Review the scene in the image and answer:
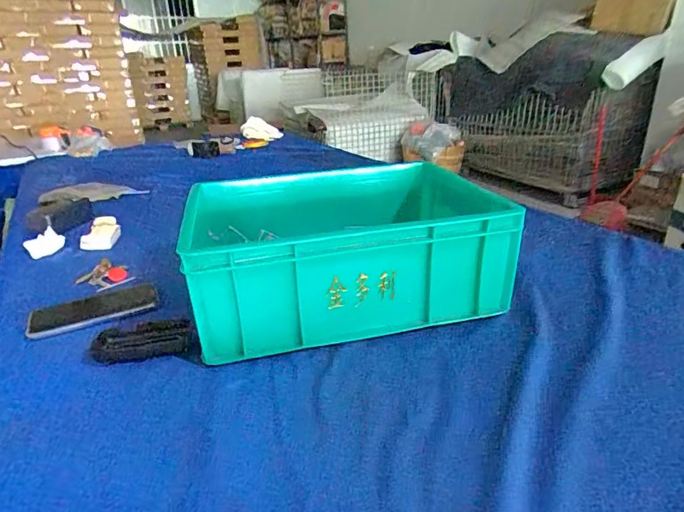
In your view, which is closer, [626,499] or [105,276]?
[626,499]

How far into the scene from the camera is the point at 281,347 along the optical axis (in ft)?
1.742

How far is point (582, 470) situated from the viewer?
17.72 inches

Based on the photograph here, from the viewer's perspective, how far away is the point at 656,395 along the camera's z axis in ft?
1.606

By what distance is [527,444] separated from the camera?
1.584ft

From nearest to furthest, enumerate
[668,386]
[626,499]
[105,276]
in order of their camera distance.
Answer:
[626,499], [668,386], [105,276]

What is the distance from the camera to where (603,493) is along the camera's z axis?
1.416 feet

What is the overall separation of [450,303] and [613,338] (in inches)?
7.69

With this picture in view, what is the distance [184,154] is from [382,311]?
1.433 metres

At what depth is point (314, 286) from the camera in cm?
51.4

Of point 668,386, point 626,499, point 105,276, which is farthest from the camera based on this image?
point 105,276

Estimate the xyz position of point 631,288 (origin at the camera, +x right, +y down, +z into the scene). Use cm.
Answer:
(38.2, 4.3, 59.4)

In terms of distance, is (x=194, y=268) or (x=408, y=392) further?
(x=408, y=392)

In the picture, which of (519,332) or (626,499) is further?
(519,332)

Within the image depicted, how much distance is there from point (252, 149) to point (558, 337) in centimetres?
145.5

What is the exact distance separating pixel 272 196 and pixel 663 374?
0.589 meters

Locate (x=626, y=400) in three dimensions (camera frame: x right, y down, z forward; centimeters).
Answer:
(30.6, 15.7, 48.7)

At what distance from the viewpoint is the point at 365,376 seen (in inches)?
21.40

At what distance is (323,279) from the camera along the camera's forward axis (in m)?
0.513

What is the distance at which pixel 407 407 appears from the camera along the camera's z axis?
534 mm

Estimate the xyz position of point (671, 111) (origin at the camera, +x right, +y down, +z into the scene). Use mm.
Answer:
(1557, -685, 2132)

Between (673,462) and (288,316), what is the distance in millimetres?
413

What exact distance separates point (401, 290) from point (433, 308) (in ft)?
0.170
